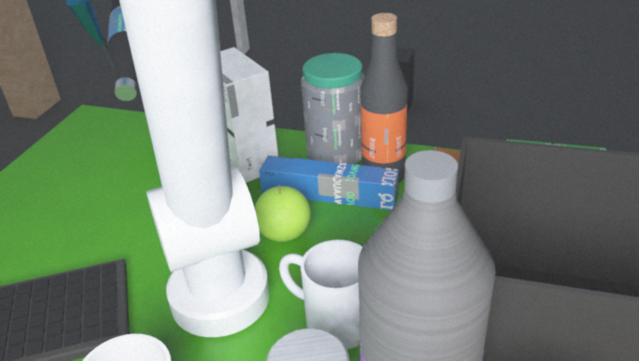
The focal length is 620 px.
For this image, is the box at (333, 181) less than 200 centimeters away from the camera?
yep
Could you figure out which of point (525, 342) and the bottle at (384, 101) is farther away?
the bottle at (384, 101)
Which is farther from the spot the photo was taken from, point (613, 223) or the jar at (333, 107)?
the jar at (333, 107)
Tell me the distance from the viewpoint to point (440, 144). Roughly is fine.
230 centimeters
I need to know which is nearer the camera, point (206, 80) or point (347, 80).
point (206, 80)
How much further away from here is point (526, 299) than point (380, 319)? Roughly is fine.
9 centimeters
